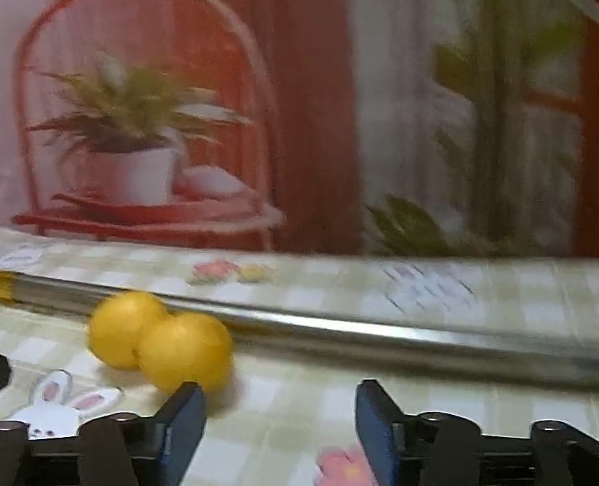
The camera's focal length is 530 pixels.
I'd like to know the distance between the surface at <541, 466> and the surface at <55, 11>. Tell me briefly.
About 0.788 metres apart.
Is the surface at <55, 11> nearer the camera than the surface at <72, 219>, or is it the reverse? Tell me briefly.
The nearer one is the surface at <55, 11>.
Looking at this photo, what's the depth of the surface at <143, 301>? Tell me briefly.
Close to 0.359 metres.
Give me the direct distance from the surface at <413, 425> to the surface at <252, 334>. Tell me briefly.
roughly 0.278 metres
